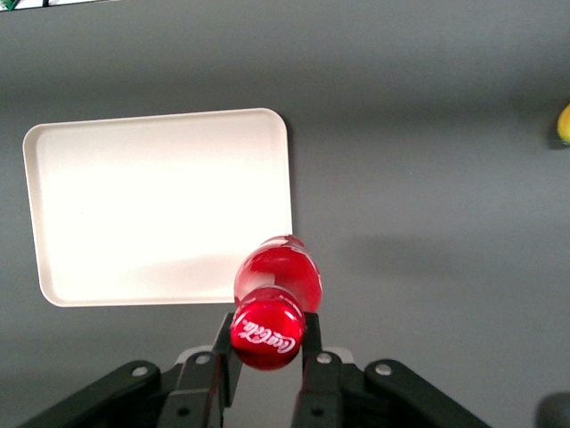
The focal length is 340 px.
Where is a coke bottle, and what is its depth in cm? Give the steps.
Pixel: (276, 275)
Edges: (235, 299), (318, 305)
Apparent span = sqrt((318 - 235)**2 + (305 - 299)**2) = 83 px
True span ~ 4.5 cm
Distance = focal length * true span / apparent span = 340 * 4.5 / 83 = 18.4 cm
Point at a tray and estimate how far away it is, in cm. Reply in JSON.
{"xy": [161, 205], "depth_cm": 48.8}
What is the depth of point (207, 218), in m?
0.48
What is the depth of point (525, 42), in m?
0.44
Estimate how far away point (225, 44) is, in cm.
46.1
